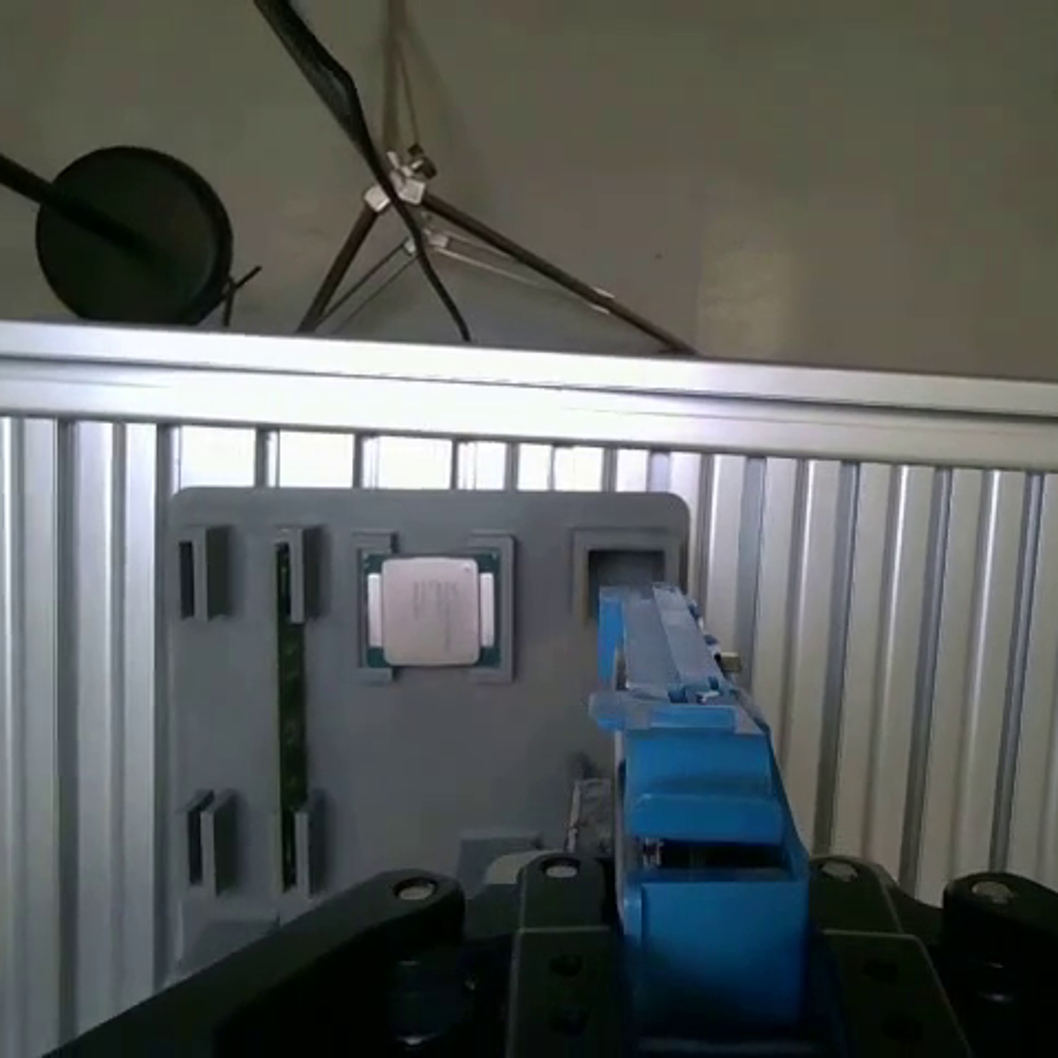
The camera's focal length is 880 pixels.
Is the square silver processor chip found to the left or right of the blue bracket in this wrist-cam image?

Left.

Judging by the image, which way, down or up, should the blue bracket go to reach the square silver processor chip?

Up.

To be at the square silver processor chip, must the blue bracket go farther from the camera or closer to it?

Farther.

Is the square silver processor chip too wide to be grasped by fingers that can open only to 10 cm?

No.

